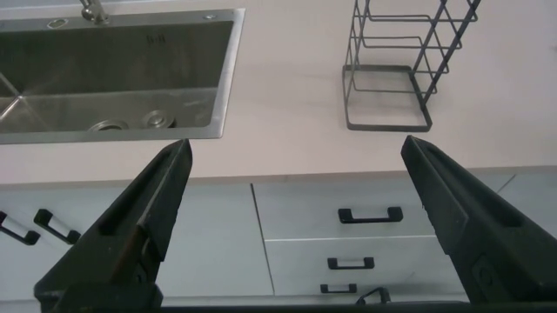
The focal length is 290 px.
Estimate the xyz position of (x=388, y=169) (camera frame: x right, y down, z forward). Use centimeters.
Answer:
(13.6, 1.0, 34.9)

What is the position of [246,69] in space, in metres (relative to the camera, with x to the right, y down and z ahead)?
(-0.056, -0.162, 0.500)

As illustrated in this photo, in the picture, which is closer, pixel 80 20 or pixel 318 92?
pixel 318 92

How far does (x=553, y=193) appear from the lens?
1.407 feet

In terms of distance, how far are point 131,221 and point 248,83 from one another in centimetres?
41.4

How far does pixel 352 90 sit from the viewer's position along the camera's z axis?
45.1 centimetres

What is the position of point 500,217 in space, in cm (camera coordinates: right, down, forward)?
(6.6, 1.7, 8.3)

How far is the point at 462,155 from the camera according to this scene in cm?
36.4

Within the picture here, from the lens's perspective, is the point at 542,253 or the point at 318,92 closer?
the point at 542,253

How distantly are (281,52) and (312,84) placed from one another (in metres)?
0.116

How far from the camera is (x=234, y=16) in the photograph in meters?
0.644

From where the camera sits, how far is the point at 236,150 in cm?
37.3

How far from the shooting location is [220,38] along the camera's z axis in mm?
642

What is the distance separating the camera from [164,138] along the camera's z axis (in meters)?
0.390

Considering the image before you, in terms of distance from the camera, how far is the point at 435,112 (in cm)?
41.9

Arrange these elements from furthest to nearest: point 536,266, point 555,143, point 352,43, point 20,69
point 20,69
point 352,43
point 555,143
point 536,266

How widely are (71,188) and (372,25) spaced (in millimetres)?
635

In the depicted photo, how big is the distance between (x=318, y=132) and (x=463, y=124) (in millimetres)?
208

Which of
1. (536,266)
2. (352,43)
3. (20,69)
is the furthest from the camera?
(20,69)

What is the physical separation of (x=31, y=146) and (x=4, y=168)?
0.134 ft

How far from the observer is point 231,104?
1.432 ft

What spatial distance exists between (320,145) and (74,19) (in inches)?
26.96

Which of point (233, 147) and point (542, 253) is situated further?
point (233, 147)
